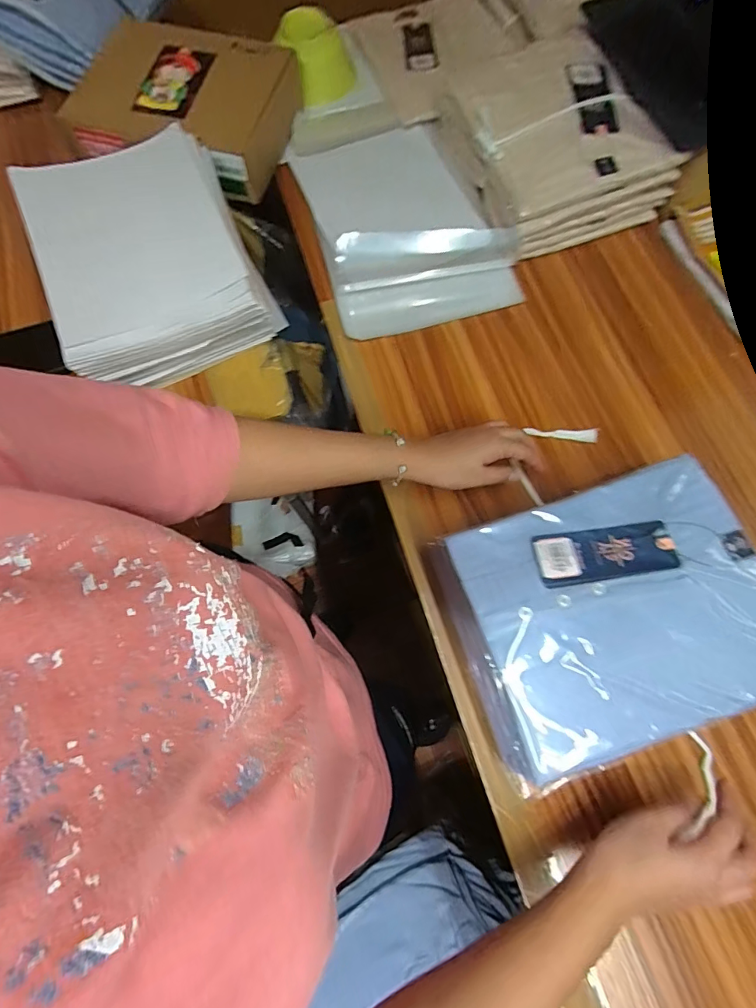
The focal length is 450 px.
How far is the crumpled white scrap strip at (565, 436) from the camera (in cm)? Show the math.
Edge pixels: (523, 431), (598, 432)
True size ≈ 8.7 cm
Apparent size = sqrt((598 - 523)^2 + (432 - 431)^2) = 75 px
Depth = focal length * true size / apparent size = 450 * 8.7 / 75 = 52.2 cm
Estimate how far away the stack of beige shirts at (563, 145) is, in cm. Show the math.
Edge pixels: (520, 51), (615, 233)
True size ≈ 26.8 cm
Apparent size = sqrt((615 - 520)^2 + (233 - 51)^2) = 205 px
Depth = focal length * true size / apparent size = 450 * 26.8 / 205 = 58.8 cm
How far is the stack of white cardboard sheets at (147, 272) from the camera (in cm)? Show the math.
Edge pixels: (119, 150), (188, 378)
True size ≈ 28.9 cm
Apparent size = sqrt((188 - 119)^2 + (378 - 150)^2) = 238 px
Depth = focal length * true size / apparent size = 450 * 28.9 / 238 = 54.6 cm
